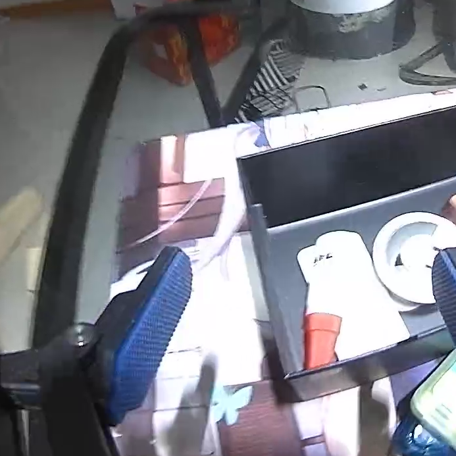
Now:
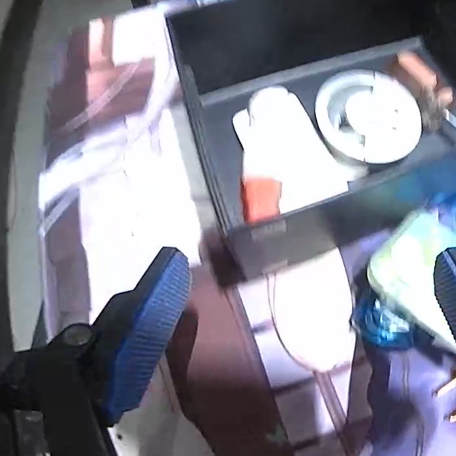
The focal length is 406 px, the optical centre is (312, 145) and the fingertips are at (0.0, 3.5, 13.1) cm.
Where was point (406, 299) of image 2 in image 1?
[443, 427]
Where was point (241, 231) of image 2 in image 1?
[301, 372]
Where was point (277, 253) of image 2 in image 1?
[332, 384]
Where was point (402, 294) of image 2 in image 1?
[441, 424]
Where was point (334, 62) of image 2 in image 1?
[394, 200]
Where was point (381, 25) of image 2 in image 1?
[438, 163]
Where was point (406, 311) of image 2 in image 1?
[443, 436]
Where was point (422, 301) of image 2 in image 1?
out of view
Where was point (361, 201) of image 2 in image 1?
[414, 341]
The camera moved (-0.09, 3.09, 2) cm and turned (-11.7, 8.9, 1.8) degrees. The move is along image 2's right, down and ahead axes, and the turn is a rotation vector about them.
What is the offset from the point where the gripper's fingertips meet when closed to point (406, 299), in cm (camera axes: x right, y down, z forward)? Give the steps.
Same point in image 1: (443, 427)
Lens distortion: too large to triangulate
Depth by eye ≈ 15.6 cm
Right of the camera ≈ 3.9 cm
Down from the camera ≈ 6.4 cm
From the fingertips = (right, down, depth) − fingertips = (3.9, 6.4, 15.6) − (0.0, 3.5, 13.1) = (3.9, 2.9, 2.5) cm
Between the fingers? no
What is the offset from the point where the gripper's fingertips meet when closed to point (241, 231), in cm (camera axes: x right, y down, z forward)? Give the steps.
Same point in image 1: (301, 372)
Lens distortion: too large to triangulate
Depth by eye ≈ 12.8 cm
Right of the camera = (x − centre x) × depth / focal length = (241 − 312) × 12.8 / 406 = -2.2 cm
Down from the camera = (y − centre y) × depth / focal length = (231 − 145) × 12.8 / 406 = 2.7 cm
From the fingertips = (right, down, depth) − fingertips = (-2.2, 2.7, 12.8) − (0.0, 3.5, 13.1) = (-2.2, -0.8, -0.3) cm
Between the fingers? maybe
